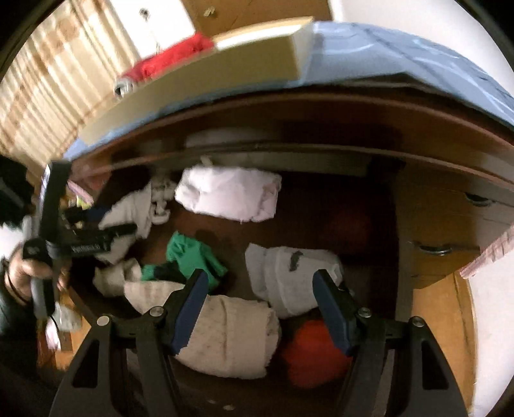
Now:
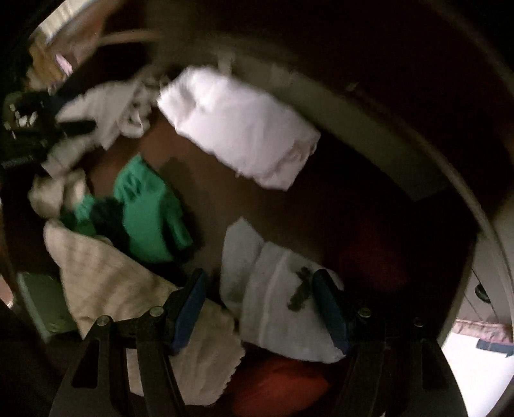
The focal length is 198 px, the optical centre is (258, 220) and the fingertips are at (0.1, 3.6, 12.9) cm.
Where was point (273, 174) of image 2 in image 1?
[260, 211]
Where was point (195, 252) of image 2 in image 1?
[235, 281]
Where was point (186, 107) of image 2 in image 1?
[194, 195]
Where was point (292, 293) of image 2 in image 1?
[289, 262]
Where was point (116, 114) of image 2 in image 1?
[145, 213]
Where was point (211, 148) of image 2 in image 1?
[219, 213]
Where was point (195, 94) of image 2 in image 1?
[196, 184]
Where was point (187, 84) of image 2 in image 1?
[188, 180]
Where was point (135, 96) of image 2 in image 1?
[152, 197]
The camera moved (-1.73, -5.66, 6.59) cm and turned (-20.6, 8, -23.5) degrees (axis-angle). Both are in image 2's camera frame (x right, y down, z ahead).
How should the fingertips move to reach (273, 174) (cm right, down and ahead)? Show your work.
Same point in image 1: (260, 211)
Lens distortion: small
Without the rotation = (260, 211) rotated by (20.6, -8, 23.5) degrees = (251, 133)
Parallax in y = 133 - 174 = -41 px
Pixels from centre = 133 - 220 = -87 px
Depth = (focal length * move down - pixels from centre * move ahead) / parallax = (198 * (-5.66) - (-87) * 6.59) / (-41) = (-1120.68 - (-573.33)) / (-41) = -547.35 / (-41) = 13.4 cm
Right of the camera = (x - centre x) * depth / focal length = (273 - 258) * 13.4 / 198 = 1.0 cm
Down from the camera = (y - centre y) * depth / focal length = (174 - 220) * 13.4 / 198 = -3.1 cm
Offset = (right, down, depth) - fingertips = (1.0, -3.1, 13.4) - (0.1, 3.6, 12.9) = (0.9, -6.7, 0.5) cm
Would closing now pinch that exact spot? no
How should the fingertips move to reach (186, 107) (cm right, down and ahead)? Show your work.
Same point in image 1: (194, 195)
Lens distortion: too large to triangulate
Depth ~ 13.5 cm
Right of the camera ~ -5.9 cm
Down from the camera ~ -9.3 cm
Offset = (right, down, depth) - fingertips = (-5.9, -9.3, 13.5) - (0.1, 3.6, 12.9) = (-6.0, -12.9, 0.6) cm
Would closing now pinch that exact spot? no
